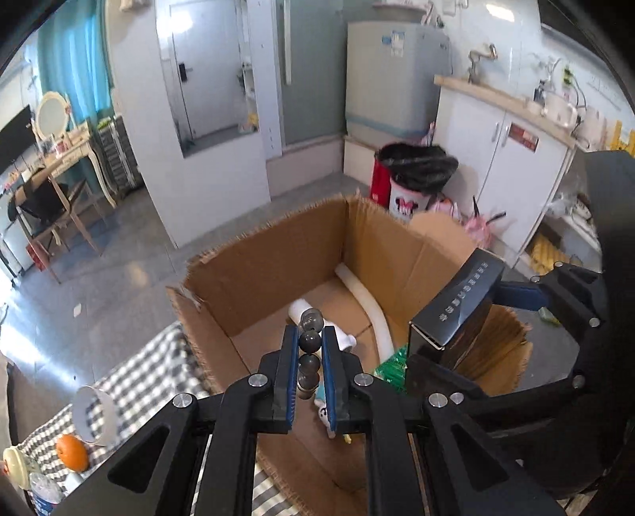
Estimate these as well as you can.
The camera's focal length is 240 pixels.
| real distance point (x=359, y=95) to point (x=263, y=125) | 58 cm |
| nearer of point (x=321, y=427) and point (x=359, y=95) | point (x=321, y=427) |
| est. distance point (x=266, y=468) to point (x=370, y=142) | 152 cm |
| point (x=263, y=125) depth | 108 cm |
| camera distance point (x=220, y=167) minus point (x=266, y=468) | 93 cm |
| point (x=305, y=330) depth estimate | 13 cm |
